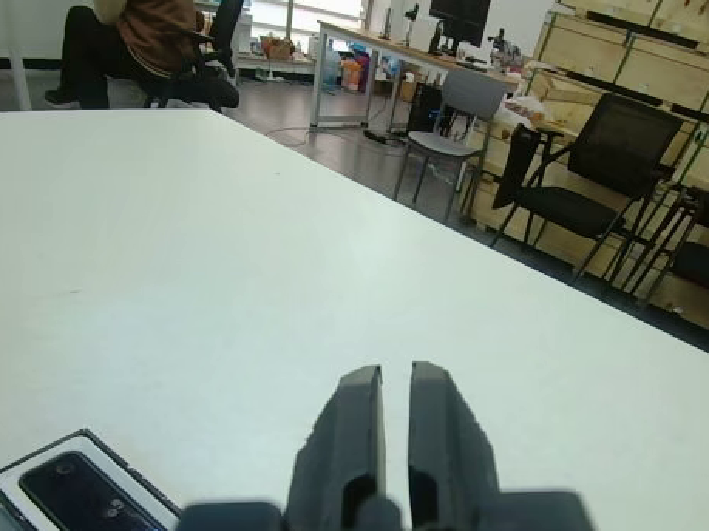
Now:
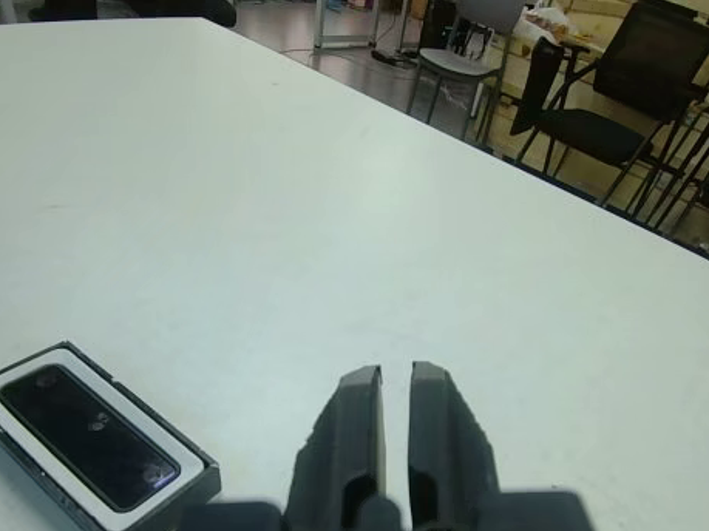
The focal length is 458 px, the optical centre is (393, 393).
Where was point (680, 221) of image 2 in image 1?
[654, 287]
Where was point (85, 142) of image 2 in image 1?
[102, 230]
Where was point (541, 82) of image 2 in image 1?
[520, 163]
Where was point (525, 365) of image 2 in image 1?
[510, 443]
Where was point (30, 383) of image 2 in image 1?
[50, 471]
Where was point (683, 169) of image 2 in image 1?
[654, 240]
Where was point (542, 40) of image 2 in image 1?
[520, 127]
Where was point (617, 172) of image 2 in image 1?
[592, 243]
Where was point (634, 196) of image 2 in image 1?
[609, 265]
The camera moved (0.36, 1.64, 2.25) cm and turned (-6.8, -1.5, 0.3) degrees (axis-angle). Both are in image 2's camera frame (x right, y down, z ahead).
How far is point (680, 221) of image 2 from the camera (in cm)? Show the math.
Match in image 1: (654, 287)
Lens distortion: small
Without the rotation = (654, 287) rotated by (6.8, 1.5, -0.3) degrees = (679, 224)
Parallax in y = 224 - 221 = 3 px, too small to triangulate
Estimated depth ≈ 234.3 cm
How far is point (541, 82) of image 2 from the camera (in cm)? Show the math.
Match in image 1: (520, 163)
Lens distortion: small
Without the rotation = (520, 163) rotated by (6.8, 1.5, -0.3) degrees = (541, 87)
Parallax in y = 87 - 82 = 5 px, too small to triangulate
Estimated depth ≈ 216.7 cm
